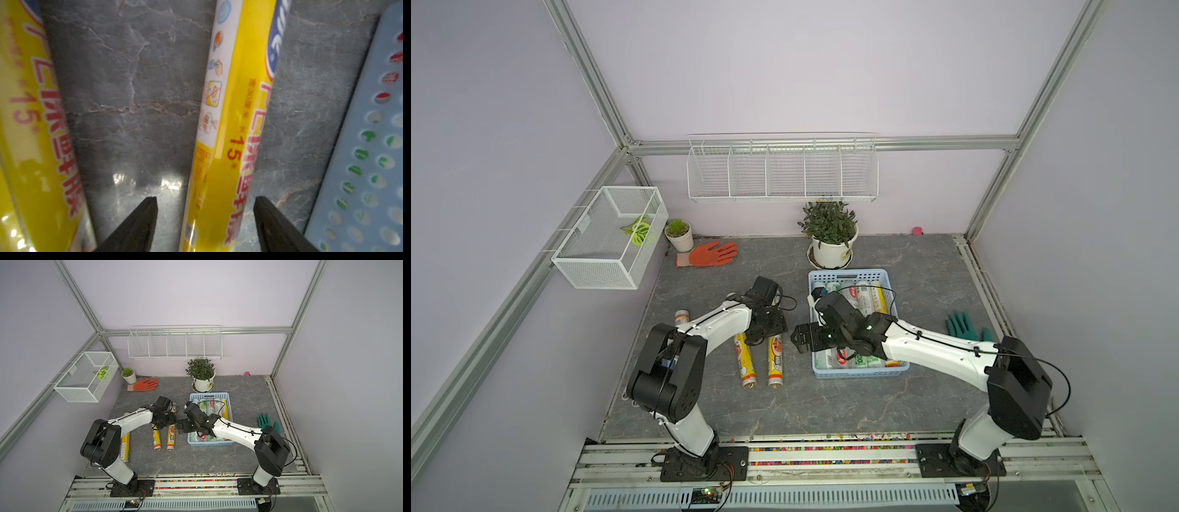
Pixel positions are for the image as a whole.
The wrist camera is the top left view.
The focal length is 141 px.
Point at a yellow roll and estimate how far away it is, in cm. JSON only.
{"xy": [228, 131], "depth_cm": 7.3}
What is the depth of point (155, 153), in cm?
10.6
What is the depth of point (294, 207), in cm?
14.5
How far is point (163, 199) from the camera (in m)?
0.115
